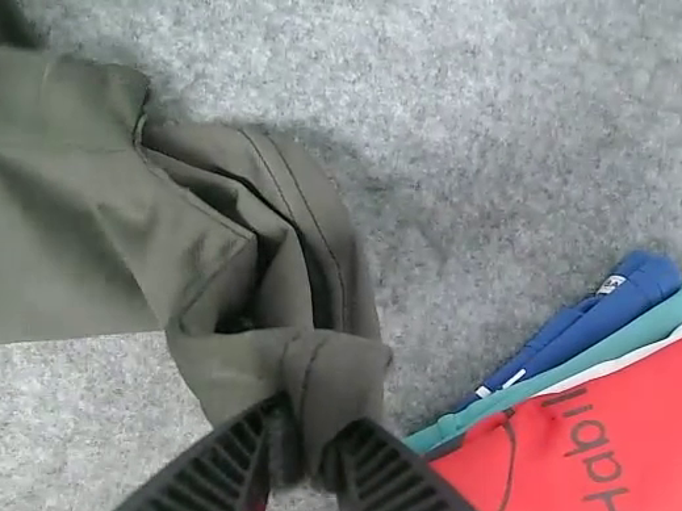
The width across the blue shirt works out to 2.2cm.
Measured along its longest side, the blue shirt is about 10.1cm.
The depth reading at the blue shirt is 25.7cm.
